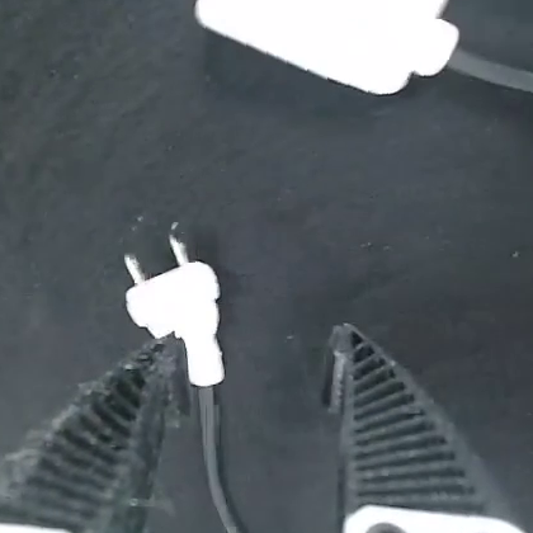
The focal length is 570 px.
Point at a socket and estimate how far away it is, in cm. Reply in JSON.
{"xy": [328, 22], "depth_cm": 12.5}
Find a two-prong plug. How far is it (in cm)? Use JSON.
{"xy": [177, 302], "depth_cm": 15.7}
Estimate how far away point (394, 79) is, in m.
0.132
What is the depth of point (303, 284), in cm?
16.8
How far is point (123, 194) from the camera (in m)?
0.158
